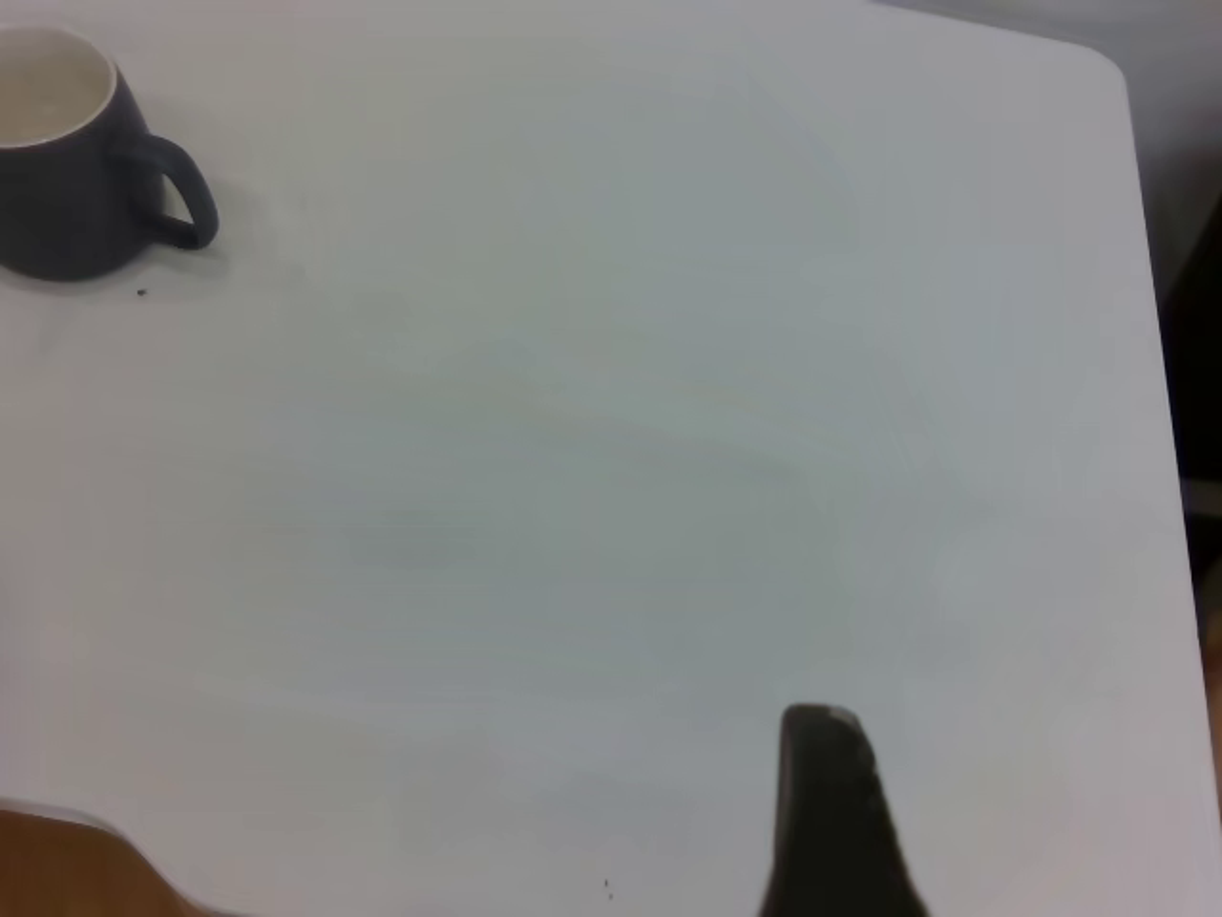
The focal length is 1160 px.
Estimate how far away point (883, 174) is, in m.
0.662
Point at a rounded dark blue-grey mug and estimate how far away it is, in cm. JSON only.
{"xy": [83, 163], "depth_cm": 50.9}
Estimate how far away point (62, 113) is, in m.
0.552
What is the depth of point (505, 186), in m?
0.628
